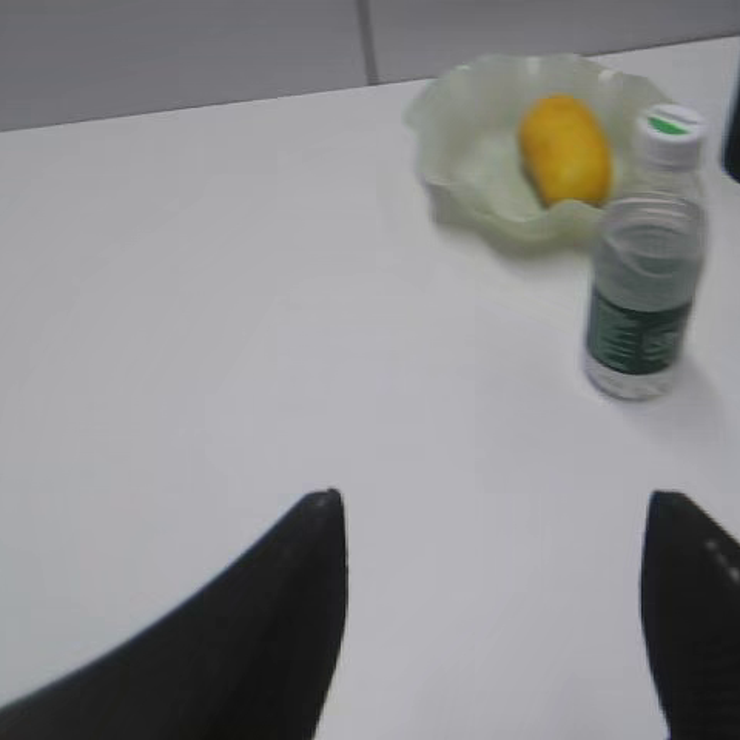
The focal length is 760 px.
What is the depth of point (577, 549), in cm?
37.6
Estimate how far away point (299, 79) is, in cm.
67.3
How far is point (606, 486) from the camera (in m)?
0.402
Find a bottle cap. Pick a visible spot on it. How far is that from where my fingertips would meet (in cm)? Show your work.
Where the fingertips would meet: at (491, 566), depth ≈ 12.0 cm
Bottle cap: at (671, 131), depth ≈ 33.5 cm
Forward = object depth - fingertip depth = 33.5 - 12.0 = 21.5 cm
Right of the fingertips ≈ 8.4 cm
Down from the fingertips ≈ -12.8 cm
Total distance = √(forward² + right² + down²) = √(21.5² + 8.4² + (-12.8)²) = 26.4 cm
